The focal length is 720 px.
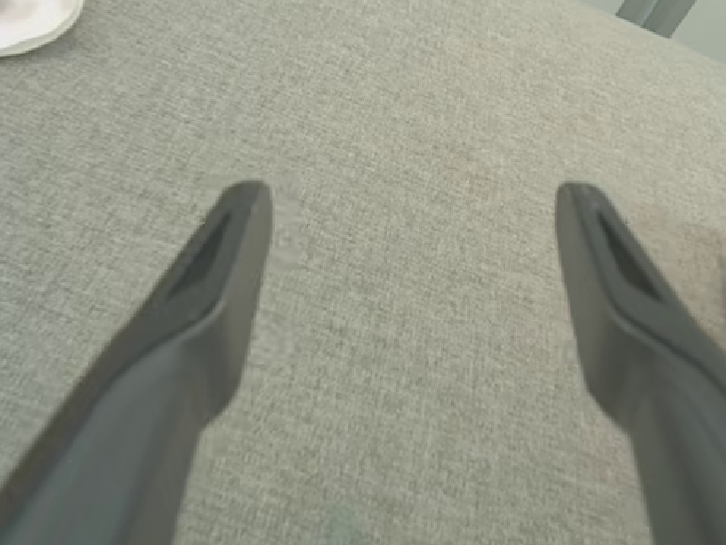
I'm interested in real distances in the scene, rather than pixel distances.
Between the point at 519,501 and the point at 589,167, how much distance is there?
0.135m

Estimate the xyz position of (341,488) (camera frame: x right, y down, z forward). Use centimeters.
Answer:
(-0.4, 4.5, 16.0)

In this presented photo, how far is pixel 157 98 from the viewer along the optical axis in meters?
0.209

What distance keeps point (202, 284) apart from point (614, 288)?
50mm

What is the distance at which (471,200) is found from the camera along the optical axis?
225 mm

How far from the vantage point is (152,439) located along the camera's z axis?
0.074 m

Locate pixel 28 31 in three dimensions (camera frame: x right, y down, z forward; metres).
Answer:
(-0.095, -0.068, 0.199)

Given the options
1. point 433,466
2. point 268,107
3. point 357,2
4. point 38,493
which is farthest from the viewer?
point 357,2

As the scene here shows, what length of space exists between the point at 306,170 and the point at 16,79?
3.31 inches

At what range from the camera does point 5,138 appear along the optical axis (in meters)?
0.184

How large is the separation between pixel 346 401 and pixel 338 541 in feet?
0.099

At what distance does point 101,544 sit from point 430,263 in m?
0.146

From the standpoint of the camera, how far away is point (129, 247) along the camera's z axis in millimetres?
177

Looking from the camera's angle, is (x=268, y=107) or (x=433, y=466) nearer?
(x=433, y=466)

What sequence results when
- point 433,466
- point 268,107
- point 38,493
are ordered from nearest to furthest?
point 38,493, point 433,466, point 268,107

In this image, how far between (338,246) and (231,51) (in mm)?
84

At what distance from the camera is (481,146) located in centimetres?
24.5

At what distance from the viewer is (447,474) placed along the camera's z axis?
0.554 ft

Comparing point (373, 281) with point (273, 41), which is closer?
point (373, 281)

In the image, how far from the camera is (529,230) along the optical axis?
22.5 cm

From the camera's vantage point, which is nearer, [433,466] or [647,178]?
[433,466]

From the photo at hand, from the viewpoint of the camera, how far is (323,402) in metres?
0.170

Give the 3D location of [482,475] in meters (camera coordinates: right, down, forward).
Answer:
(0.028, 0.046, 0.172)
